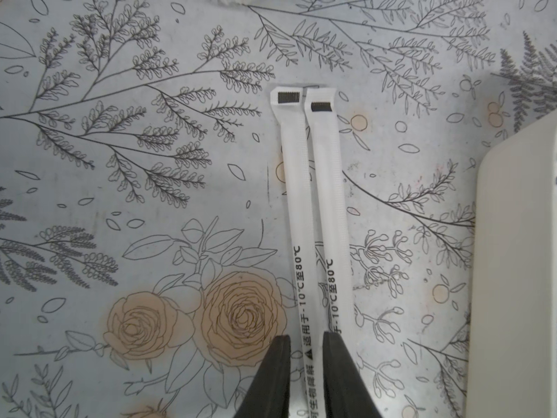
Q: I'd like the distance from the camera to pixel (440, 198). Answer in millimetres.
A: 112 mm
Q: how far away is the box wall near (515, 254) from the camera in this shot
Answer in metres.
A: 0.085 m
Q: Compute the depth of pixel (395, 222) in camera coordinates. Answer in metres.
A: 0.111 m
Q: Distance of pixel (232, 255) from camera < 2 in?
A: no
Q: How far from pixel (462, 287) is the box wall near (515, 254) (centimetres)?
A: 3.2 cm
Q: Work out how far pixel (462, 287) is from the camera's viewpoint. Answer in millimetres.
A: 110 mm
